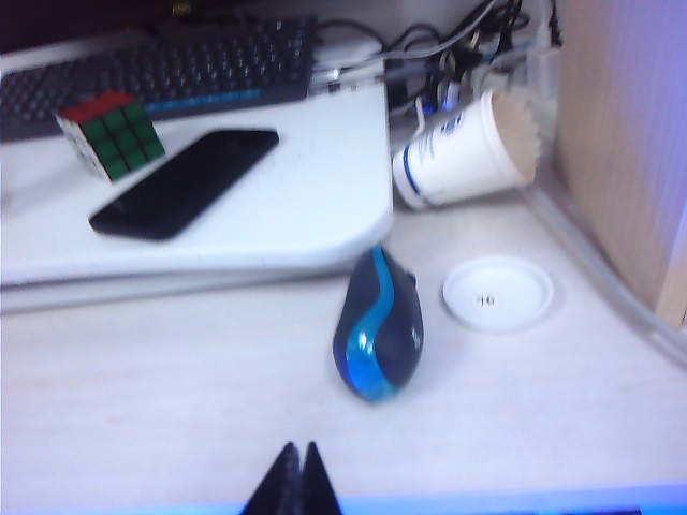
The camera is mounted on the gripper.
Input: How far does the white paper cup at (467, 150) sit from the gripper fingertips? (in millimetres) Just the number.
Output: 288
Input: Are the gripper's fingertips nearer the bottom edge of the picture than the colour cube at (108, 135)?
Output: yes
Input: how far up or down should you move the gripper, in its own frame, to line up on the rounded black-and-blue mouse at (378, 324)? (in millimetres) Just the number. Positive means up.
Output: -79
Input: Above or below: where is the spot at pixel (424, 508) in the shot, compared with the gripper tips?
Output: below
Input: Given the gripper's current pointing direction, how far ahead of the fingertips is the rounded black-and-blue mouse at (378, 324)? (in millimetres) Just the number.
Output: 133
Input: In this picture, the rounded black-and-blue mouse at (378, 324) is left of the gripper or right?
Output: right
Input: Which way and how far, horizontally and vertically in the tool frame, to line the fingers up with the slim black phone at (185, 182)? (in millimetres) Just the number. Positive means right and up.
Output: -126, -70
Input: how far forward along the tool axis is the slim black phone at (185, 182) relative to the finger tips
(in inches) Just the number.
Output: 11.5
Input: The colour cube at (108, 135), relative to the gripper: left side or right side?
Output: left
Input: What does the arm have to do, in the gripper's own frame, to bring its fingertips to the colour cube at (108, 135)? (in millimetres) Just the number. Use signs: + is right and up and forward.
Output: -205, -50, 347
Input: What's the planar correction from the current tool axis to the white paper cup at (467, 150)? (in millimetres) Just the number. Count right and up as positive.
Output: 86, -35
